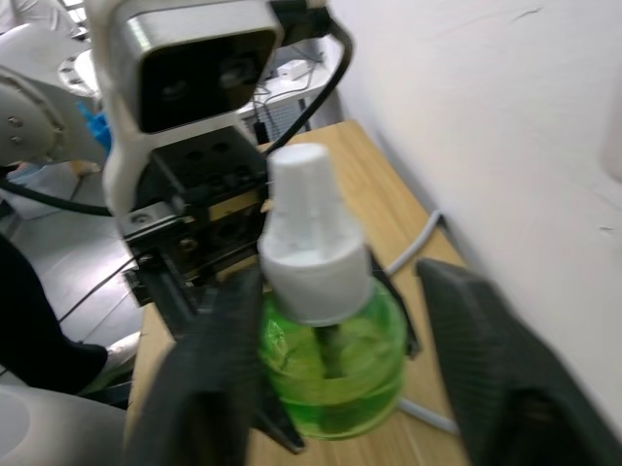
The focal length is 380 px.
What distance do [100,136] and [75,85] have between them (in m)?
0.05

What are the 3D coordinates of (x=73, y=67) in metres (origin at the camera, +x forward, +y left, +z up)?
(0.180, 0.114, 0.082)

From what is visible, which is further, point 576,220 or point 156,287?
point 576,220

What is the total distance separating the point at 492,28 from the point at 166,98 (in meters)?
0.24

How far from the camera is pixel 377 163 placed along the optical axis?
483mm

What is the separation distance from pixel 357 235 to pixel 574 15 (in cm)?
18.7

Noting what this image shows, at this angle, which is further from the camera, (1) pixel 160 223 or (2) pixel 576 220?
(2) pixel 576 220

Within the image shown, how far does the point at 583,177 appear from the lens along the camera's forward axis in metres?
0.20

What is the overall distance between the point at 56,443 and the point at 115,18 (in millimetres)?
377

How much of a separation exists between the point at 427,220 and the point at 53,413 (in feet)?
1.30

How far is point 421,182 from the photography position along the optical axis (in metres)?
0.46

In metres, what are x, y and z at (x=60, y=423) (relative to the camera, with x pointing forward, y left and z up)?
(0.339, 0.225, -0.170)

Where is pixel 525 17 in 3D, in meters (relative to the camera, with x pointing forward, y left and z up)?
(0.216, -0.127, 0.128)

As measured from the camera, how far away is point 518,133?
25.2 cm

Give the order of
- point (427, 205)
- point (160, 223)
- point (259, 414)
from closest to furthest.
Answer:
point (259, 414) → point (160, 223) → point (427, 205)

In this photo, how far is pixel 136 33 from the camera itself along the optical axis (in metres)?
0.09

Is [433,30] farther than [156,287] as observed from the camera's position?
Yes

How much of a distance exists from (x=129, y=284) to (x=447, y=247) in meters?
0.29

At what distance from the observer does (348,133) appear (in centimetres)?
55.9

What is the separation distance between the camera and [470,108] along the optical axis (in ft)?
0.99

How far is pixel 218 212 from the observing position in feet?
0.41

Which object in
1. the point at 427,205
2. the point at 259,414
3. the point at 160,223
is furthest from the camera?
the point at 427,205

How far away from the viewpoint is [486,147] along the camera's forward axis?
297 mm
